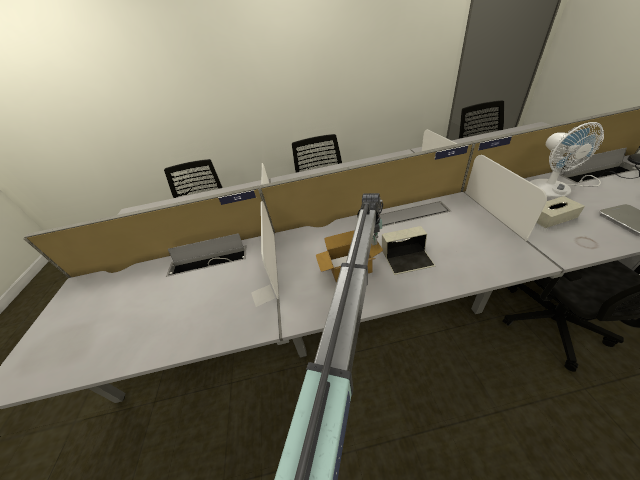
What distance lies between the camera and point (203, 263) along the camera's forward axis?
1573 millimetres

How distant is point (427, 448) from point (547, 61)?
397.6 cm

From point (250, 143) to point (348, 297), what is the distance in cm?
266.1

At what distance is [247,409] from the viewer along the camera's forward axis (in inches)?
61.30

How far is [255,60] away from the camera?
2423 millimetres

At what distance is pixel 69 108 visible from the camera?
2.396 m

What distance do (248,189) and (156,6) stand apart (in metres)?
1.979

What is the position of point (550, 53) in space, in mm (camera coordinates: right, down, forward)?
(2536, -2052, 2828)

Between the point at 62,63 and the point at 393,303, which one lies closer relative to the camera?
the point at 393,303

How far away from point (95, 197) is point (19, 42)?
1414 millimetres

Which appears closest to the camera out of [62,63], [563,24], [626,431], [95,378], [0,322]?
[95,378]

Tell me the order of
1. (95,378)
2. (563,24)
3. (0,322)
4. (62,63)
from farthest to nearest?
(563,24) > (0,322) > (62,63) > (95,378)

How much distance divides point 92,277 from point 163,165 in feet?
5.730

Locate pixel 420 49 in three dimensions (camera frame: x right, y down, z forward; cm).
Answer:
(102.0, -193.3, 260.9)

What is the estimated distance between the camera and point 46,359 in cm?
113.4

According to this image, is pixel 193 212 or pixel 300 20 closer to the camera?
pixel 193 212

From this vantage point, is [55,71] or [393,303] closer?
[393,303]

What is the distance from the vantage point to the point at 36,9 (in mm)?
1982

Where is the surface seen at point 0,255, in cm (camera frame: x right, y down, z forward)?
(-321.7, 15.6, 258.8)

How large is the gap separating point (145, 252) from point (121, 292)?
264 mm

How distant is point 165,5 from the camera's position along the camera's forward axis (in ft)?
6.866

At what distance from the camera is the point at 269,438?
4.697ft

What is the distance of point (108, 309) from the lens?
4.299 ft
